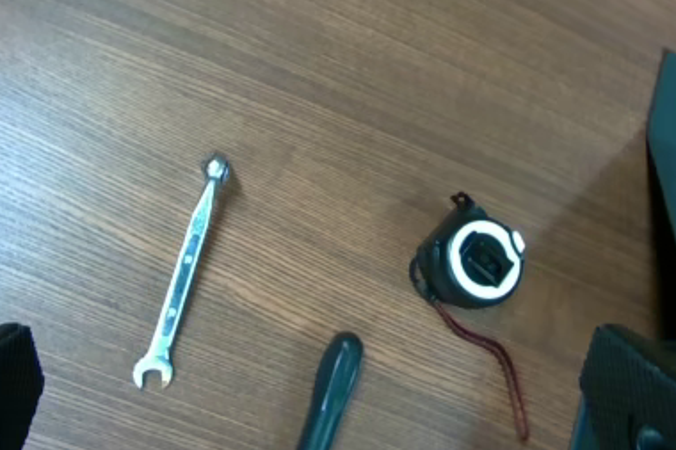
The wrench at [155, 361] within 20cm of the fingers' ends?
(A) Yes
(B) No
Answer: B
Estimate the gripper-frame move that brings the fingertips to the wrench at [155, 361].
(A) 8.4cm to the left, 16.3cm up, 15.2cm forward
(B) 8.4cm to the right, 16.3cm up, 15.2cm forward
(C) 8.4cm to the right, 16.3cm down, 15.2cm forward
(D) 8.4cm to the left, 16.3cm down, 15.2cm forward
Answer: D
